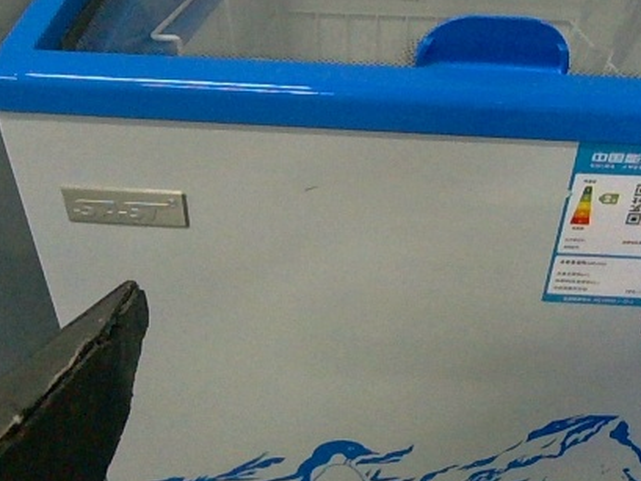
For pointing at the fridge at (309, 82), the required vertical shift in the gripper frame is down.
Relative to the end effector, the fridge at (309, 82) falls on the left.
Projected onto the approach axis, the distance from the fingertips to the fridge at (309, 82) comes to 21 centimetres.
